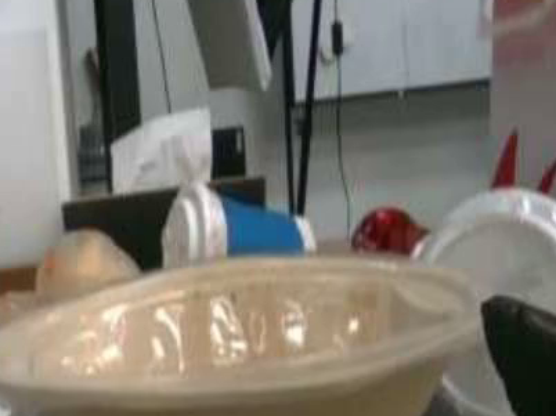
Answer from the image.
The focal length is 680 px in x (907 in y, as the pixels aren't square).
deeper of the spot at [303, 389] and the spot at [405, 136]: the spot at [405, 136]
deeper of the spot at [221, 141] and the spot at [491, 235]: the spot at [221, 141]
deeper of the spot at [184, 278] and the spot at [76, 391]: the spot at [184, 278]
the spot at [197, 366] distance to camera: 315 mm
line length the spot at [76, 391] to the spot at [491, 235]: 201 mm
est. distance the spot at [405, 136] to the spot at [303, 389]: 3070 mm
